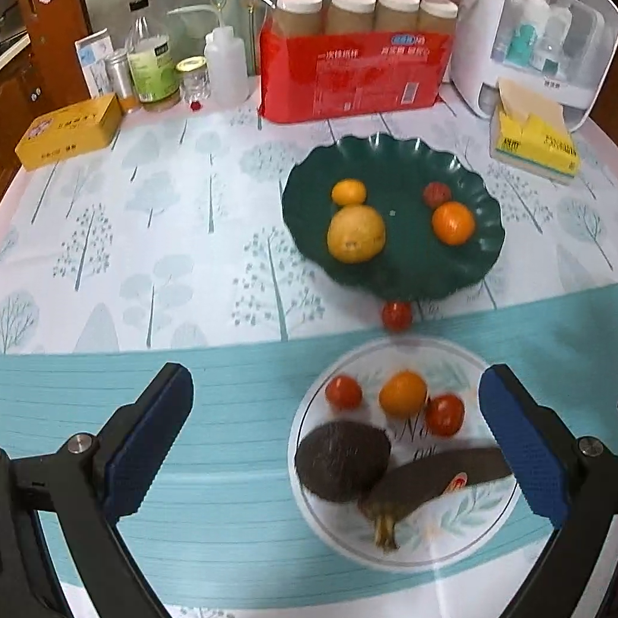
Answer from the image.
Exceeds 0.022 m in width: the big yellow-orange fruit at (358, 230)?
[A] No [B] Yes
[B] Yes
Ranking the dark reddish fruit at (345, 393) and the yellow box at (81, 128) by distance from the camera, which comes out farther?
[A] the yellow box [B] the dark reddish fruit
[A] the yellow box
In this image, which is closer: the white plate at (450, 528) or the big yellow-orange fruit at (358, 230)?
[A] the white plate [B] the big yellow-orange fruit
[A] the white plate
depth of the small yellow citrus at (348, 192)
[A] 0.376 m [B] 0.257 m
[A] 0.376 m
